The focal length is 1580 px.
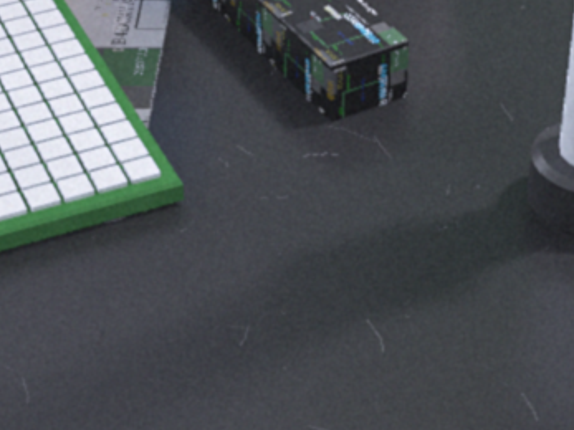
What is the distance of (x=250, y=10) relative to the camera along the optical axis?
980mm

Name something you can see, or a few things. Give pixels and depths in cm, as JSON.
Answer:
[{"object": "keyboard", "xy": [4, 101], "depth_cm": 91.8}, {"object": "box", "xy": [295, 12], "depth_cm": 94.8}]

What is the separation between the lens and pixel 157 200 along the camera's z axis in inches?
33.89

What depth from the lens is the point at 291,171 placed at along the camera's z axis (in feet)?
2.93

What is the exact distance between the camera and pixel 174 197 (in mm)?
864

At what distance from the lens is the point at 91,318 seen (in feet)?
2.62

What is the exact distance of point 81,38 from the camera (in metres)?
0.97

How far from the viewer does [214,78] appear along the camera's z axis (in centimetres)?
96.7
